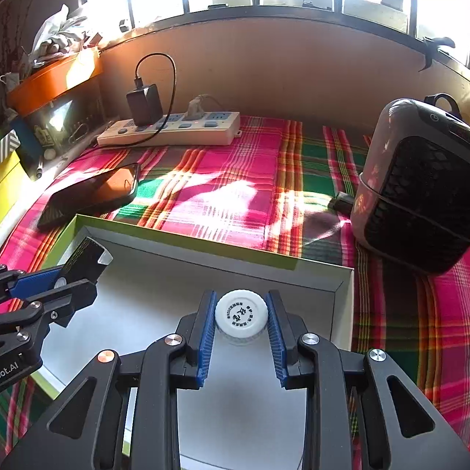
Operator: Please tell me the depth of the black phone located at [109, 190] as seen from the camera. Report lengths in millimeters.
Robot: Approximately 235 millimeters.
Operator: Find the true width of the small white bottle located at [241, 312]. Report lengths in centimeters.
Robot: Approximately 2.6 centimeters.
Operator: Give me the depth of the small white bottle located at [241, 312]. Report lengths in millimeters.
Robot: Approximately 107 millimeters.
